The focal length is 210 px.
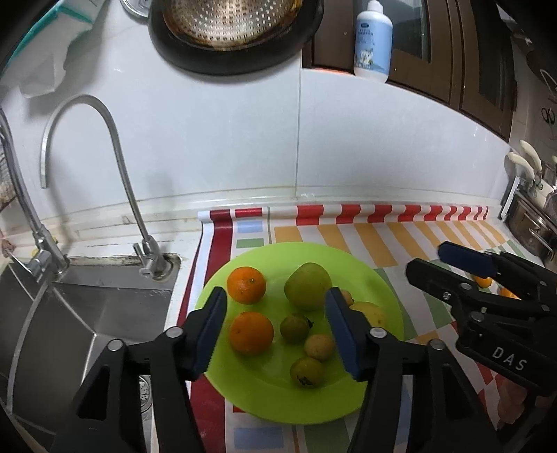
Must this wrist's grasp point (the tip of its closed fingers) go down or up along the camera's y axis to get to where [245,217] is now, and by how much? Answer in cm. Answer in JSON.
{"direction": "up", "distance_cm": 6.6}

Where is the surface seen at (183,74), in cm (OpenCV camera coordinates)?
(-12.5, -21.9, 20.6)

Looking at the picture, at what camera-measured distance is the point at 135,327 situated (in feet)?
0.708

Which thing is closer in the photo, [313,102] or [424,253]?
[313,102]

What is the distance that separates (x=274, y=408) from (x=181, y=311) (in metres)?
0.151

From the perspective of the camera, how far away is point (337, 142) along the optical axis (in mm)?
295

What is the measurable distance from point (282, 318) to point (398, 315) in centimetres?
12.9

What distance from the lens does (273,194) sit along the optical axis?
339mm

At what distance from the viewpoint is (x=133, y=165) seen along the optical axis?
0.276m

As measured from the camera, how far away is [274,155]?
0.301 metres

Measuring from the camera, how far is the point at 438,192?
1.193 ft

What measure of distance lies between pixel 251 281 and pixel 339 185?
226 mm

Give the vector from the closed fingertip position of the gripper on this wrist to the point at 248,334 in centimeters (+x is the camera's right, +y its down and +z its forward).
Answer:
(-2.3, 4.8, 3.8)

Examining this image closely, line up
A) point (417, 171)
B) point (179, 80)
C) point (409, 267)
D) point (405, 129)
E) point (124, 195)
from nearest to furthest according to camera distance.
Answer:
point (409, 267)
point (179, 80)
point (405, 129)
point (124, 195)
point (417, 171)

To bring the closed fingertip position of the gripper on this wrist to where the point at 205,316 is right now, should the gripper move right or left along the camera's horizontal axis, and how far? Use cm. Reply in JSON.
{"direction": "left", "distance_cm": 3.2}

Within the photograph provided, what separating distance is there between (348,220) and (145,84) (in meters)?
0.394

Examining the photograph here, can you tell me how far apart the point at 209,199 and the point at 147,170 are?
0.118 m

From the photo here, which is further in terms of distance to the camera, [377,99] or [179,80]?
[377,99]

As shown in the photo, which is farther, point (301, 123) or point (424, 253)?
point (424, 253)

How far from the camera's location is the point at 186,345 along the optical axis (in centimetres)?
7.2

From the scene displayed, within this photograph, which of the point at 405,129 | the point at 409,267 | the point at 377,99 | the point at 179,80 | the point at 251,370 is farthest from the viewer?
the point at 405,129

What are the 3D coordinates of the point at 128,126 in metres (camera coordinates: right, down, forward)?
(-0.224, -0.168, 0.234)

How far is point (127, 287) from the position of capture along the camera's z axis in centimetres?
26.4

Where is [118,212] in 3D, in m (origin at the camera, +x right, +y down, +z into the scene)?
(-0.290, -0.046, 0.313)

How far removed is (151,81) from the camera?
7.92 inches

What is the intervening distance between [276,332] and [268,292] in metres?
0.052

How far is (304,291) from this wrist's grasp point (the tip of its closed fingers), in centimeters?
8.0
